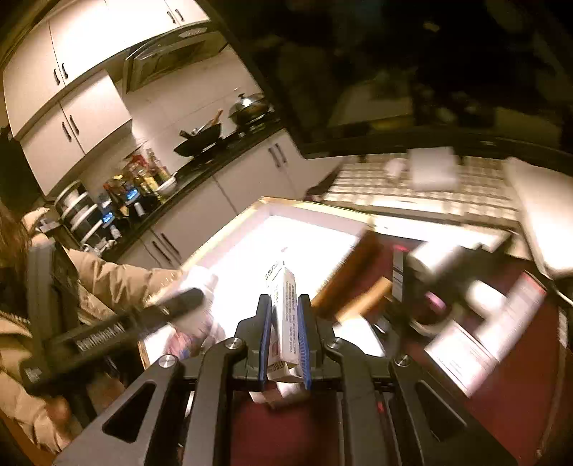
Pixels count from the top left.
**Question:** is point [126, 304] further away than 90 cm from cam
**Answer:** no

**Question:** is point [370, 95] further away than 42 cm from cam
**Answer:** no

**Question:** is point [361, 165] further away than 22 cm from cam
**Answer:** yes

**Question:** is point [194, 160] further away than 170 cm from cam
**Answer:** no

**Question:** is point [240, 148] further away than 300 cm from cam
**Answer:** no

